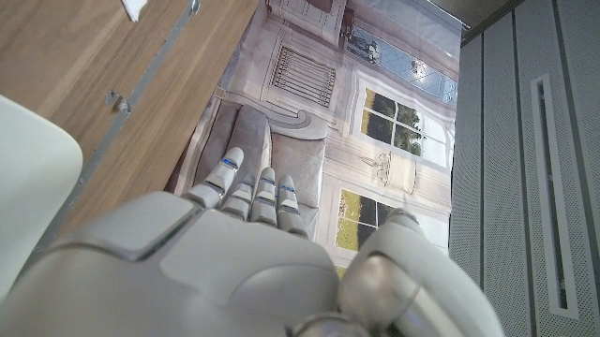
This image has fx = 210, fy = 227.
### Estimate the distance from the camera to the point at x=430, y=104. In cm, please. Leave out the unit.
82.5

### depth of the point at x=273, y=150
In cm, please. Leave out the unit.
57.9

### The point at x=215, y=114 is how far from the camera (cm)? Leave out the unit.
55.9

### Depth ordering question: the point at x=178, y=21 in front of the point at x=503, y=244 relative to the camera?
Yep

